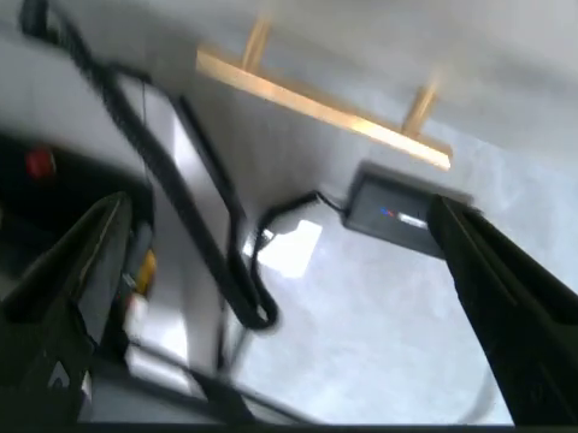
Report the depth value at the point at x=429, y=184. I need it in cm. 70.9 centimeters.
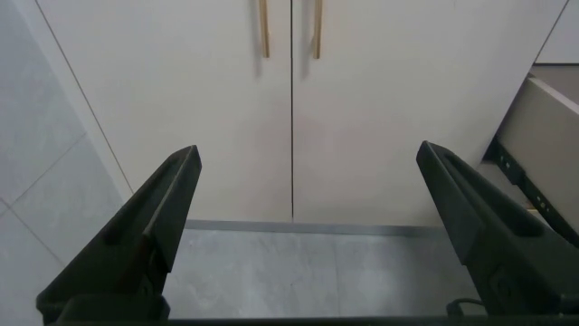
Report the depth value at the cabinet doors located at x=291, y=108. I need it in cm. 57.4 centimeters.
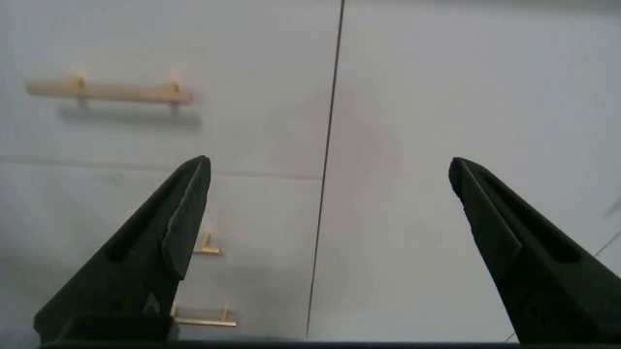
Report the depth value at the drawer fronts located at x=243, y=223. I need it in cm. 40.7 centimeters.
